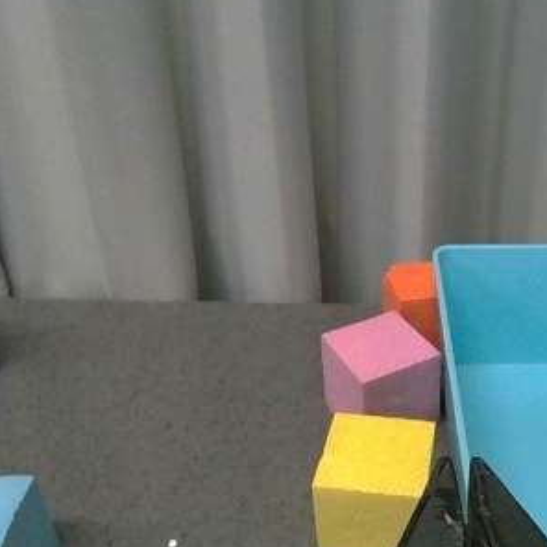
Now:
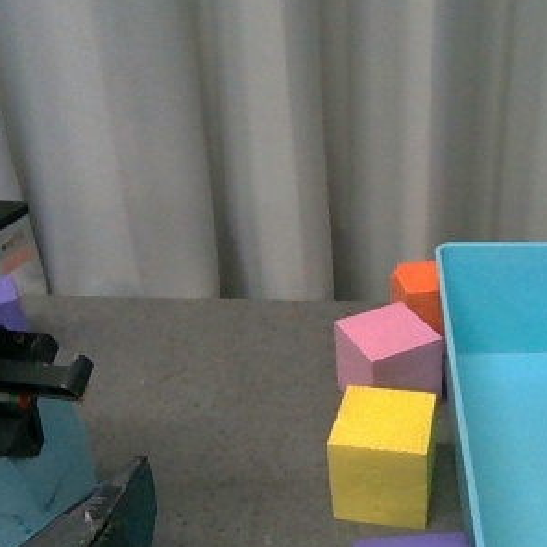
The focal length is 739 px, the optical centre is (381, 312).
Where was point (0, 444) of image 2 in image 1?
moved
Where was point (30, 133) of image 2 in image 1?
out of view
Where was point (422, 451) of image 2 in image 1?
[419, 494]
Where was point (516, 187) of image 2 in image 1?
[519, 179]
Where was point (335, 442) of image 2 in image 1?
[322, 483]
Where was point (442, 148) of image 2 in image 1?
[439, 138]
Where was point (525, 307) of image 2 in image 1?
[531, 314]
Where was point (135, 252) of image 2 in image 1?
[103, 252]
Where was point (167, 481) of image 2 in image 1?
[134, 518]
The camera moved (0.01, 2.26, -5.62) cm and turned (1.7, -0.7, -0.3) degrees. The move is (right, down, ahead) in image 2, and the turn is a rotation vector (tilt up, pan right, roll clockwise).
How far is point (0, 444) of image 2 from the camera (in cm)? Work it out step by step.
Same point in image 1: it moved, so can't triangulate
Estimated depth: about 30.8 cm
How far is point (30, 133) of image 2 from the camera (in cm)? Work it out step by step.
Same point in image 1: out of view, so can't triangulate
Estimated depth: about 66.9 cm
